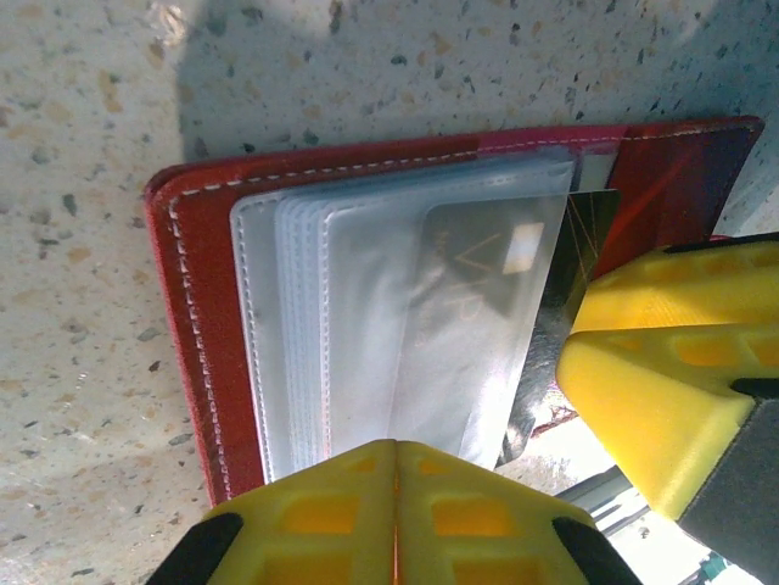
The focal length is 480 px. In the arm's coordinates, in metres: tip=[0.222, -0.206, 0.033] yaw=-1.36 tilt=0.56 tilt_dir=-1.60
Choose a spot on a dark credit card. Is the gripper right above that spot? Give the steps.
Dark credit card: pixel (589, 238)
Going straight down, the gripper lands at: (371, 430)
Offset right in the image ≈ 0.059 m
Offset up in the image ≈ 0.028 m
Image right, in the arm's axes = (cos(yaw), sin(yaw)) = (cos(-1.36), sin(-1.36)) = (0.209, -0.978)
Image up, in the arm's axes = (-sin(yaw), cos(yaw)) = (0.978, 0.209)
Move = offset right * image right + offset up * image up = 0.059 * (0.209, -0.978) + 0.028 * (0.978, 0.209) = (0.040, -0.052) m
Target = tip + move = (0.222, -0.206) + (0.040, -0.052) = (0.262, -0.258) m
Distance to move = sqrt(0.040^2 + (-0.052)^2) = 0.066 m
Lined up (within 0.02 m)? 0.066 >= 0.02, so no
